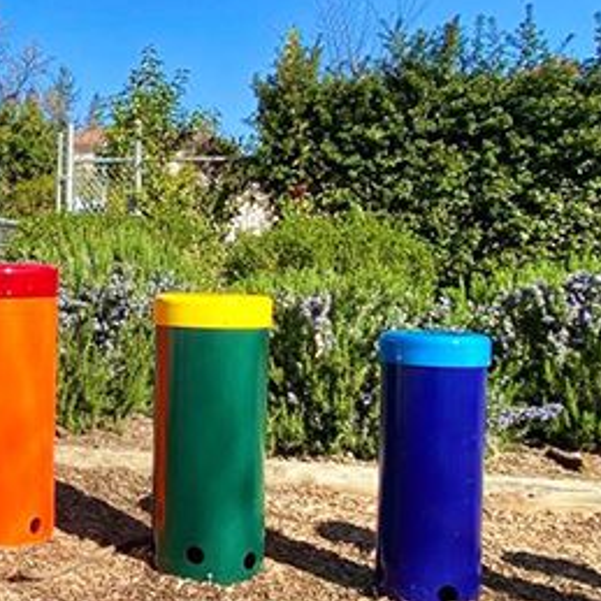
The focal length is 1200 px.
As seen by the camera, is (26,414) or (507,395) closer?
(26,414)

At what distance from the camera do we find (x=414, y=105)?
1168 cm

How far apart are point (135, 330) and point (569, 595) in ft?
13.0

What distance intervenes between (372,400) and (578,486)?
50.5 inches

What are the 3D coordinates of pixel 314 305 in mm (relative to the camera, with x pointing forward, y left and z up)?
(6653, -80, -28)

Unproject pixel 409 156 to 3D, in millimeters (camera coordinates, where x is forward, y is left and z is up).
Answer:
(11590, -1050, 1370)

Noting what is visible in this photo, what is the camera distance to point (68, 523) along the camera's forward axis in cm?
533

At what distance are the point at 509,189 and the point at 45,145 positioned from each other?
16438 mm

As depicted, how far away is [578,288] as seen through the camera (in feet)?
22.9

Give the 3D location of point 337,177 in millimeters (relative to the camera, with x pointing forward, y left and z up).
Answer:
(11977, -377, 1199)

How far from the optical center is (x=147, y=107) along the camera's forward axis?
58.6ft

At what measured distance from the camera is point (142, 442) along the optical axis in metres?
6.98

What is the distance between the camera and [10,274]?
4961 millimetres

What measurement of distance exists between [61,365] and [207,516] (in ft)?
10.3

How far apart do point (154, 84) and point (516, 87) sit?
8291 mm

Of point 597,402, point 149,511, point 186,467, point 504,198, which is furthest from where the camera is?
point 504,198

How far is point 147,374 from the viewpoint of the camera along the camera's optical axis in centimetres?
754

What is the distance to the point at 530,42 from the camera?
11629 mm

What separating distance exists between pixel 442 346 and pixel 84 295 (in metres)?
3.92

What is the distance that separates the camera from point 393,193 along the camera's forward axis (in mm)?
11633

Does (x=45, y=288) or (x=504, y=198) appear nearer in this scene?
(x=45, y=288)

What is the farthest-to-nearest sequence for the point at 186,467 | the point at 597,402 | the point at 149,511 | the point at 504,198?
1. the point at 504,198
2. the point at 597,402
3. the point at 149,511
4. the point at 186,467

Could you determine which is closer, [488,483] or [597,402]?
[488,483]
